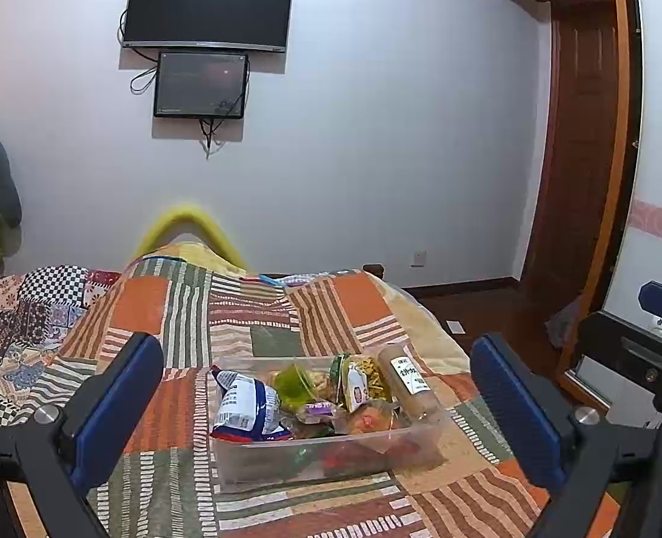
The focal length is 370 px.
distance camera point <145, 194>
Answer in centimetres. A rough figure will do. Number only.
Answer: 148
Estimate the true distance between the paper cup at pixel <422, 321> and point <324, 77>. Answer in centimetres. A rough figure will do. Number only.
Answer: Not in this picture.
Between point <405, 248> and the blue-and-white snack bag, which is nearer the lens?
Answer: blue-and-white snack bag
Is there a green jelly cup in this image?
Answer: Yep.
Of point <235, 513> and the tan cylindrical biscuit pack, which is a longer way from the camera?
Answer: tan cylindrical biscuit pack
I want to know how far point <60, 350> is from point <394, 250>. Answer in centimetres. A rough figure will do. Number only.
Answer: 171
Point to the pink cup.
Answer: Not visible.
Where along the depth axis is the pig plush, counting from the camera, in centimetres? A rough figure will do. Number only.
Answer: No pig plush visible.
